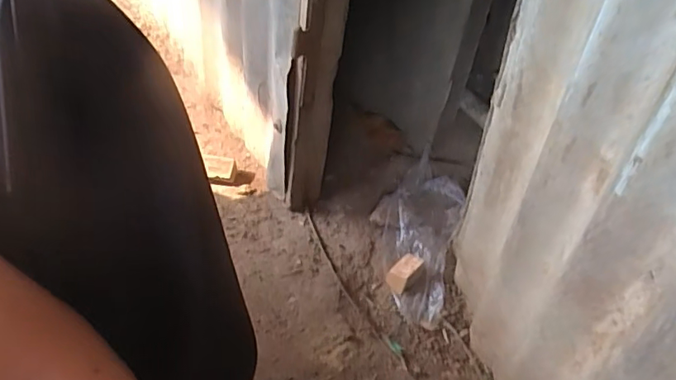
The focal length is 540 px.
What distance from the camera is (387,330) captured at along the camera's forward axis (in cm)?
66.3

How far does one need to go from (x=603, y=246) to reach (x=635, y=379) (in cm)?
9.7

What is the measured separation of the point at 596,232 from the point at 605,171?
4.6 centimetres

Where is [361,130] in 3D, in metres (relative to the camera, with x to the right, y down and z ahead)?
(0.036, -0.091, 0.826)

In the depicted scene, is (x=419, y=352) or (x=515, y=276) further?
(x=419, y=352)

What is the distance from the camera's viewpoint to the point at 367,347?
2.093ft

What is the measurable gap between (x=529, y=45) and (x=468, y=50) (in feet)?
0.851

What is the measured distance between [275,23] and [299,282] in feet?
1.021

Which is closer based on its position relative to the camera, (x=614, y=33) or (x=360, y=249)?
(x=614, y=33)

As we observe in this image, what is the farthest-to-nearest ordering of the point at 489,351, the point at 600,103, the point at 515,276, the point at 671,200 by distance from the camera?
the point at 489,351 → the point at 515,276 → the point at 600,103 → the point at 671,200

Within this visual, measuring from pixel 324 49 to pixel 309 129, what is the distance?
0.119 m

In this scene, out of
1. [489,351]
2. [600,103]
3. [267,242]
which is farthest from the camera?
[267,242]

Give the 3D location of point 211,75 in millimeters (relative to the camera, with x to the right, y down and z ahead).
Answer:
(-194, -175, 819)

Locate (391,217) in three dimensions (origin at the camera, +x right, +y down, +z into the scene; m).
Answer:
(0.075, 0.039, 0.755)

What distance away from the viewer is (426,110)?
0.725m

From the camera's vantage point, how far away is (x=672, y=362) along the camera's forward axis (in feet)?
1.149

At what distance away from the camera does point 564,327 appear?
1.508ft

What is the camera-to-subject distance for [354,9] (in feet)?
2.207

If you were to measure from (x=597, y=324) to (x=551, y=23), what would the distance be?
237mm

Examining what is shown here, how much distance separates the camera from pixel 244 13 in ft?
2.095

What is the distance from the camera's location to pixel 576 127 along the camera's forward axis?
1.286 feet

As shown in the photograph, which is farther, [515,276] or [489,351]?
[489,351]

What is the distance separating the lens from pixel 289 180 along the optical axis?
0.718m
